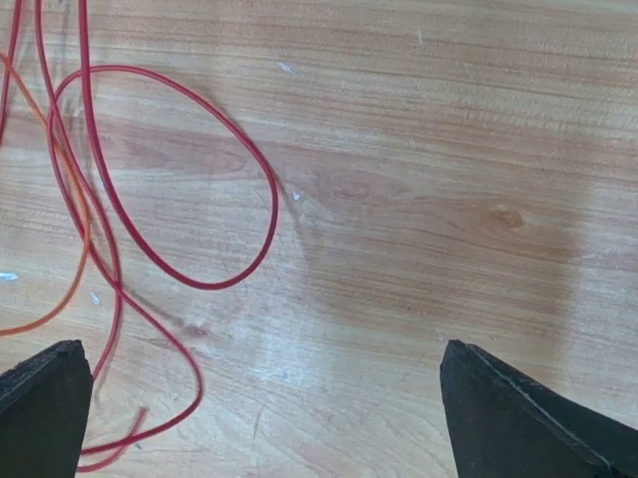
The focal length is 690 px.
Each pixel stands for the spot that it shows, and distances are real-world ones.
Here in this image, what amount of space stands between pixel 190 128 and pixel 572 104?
0.116m

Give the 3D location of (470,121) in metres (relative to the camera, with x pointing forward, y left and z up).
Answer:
(0.208, -0.043, 0.034)

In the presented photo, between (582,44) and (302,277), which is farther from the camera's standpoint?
(302,277)

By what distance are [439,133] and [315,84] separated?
0.041 meters

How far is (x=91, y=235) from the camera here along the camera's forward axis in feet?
0.785

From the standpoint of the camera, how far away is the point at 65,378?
0.129 meters

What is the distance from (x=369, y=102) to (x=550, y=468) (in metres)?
0.142

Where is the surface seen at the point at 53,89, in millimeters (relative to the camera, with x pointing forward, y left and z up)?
(239, 93, 52)

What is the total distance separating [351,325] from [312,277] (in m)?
0.020

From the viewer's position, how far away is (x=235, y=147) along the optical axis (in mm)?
225

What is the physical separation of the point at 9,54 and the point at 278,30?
0.100 meters

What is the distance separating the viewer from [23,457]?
0.343ft

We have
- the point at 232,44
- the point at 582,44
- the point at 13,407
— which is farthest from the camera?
the point at 232,44

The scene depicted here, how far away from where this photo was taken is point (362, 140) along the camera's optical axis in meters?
0.215

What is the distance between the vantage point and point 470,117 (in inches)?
8.17

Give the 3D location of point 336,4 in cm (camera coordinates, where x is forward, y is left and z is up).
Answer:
(21.4, -0.5, 7.0)

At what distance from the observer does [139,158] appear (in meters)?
0.233

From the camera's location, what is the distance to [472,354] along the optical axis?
133 millimetres

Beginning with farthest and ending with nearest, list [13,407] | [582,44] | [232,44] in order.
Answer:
[232,44] > [582,44] > [13,407]

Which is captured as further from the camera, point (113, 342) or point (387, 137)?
point (113, 342)

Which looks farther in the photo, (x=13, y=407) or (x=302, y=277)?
(x=302, y=277)

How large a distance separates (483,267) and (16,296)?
0.166 meters

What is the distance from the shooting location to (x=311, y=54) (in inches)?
8.53
